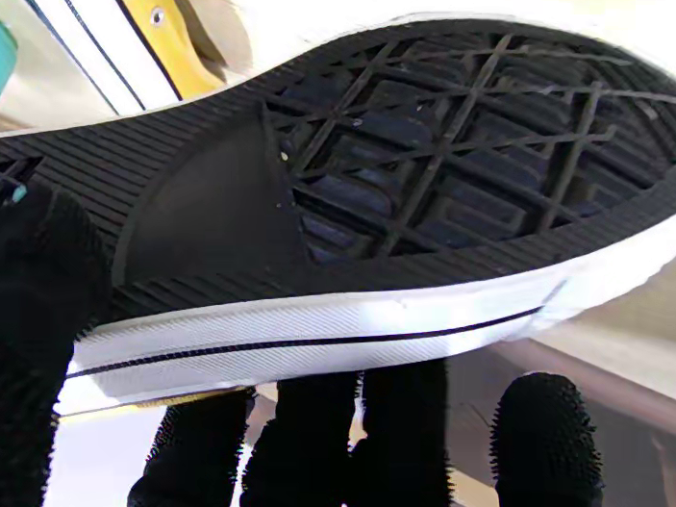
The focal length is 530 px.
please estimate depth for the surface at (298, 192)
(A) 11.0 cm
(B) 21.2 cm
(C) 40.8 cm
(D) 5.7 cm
(A)
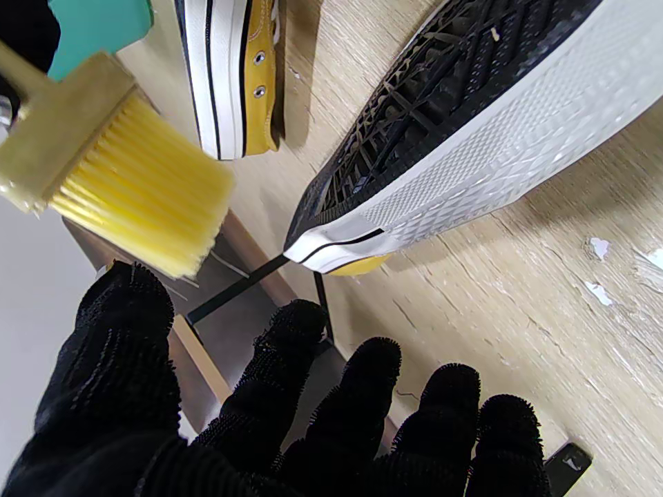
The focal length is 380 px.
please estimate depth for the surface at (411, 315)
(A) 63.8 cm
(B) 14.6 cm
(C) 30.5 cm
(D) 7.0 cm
(C)
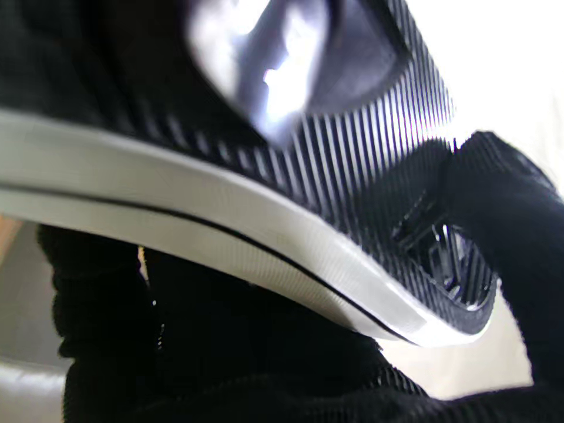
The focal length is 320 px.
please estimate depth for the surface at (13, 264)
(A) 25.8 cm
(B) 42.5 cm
(B)
